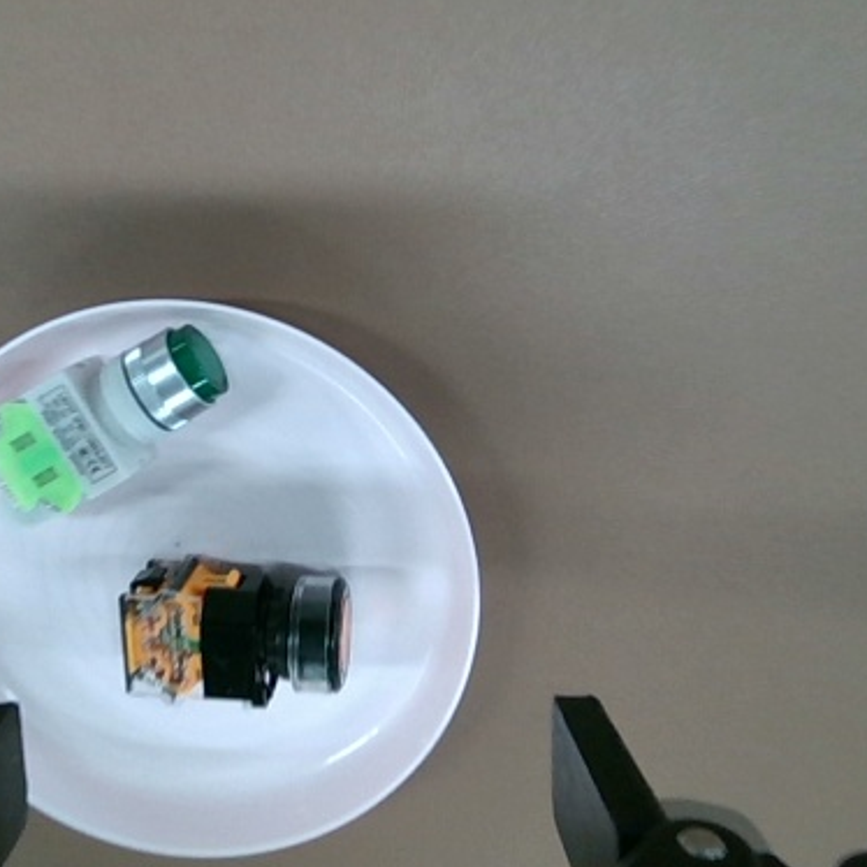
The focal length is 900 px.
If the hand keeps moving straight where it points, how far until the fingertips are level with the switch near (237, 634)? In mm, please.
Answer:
100
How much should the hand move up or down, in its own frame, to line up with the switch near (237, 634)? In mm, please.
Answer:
down by 25
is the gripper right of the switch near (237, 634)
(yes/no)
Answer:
Yes
